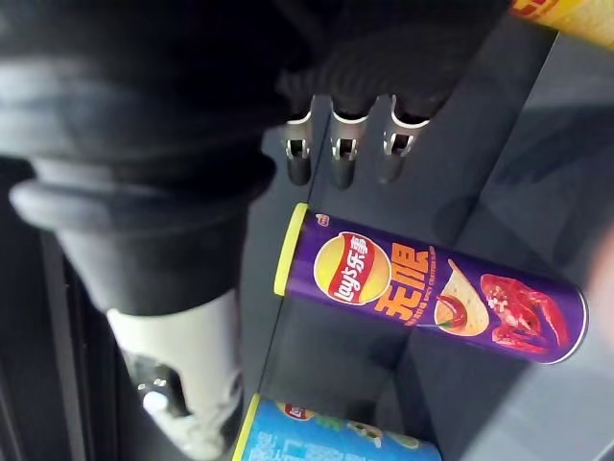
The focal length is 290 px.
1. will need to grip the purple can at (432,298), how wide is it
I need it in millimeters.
49 millimeters
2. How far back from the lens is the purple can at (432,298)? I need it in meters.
0.170 meters
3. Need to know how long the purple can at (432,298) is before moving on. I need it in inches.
7.3 inches
